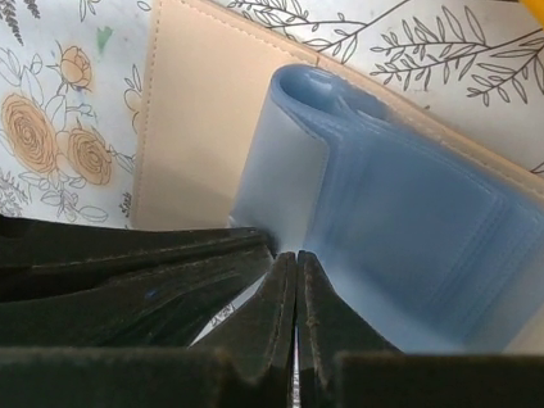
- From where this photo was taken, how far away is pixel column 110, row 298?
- 5.2 in
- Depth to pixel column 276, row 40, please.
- 6.0 in
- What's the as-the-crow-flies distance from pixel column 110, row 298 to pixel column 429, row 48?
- 4.1 in
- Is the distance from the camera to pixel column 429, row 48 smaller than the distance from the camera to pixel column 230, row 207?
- yes
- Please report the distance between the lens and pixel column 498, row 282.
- 5.4 in
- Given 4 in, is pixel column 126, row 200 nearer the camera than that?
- no
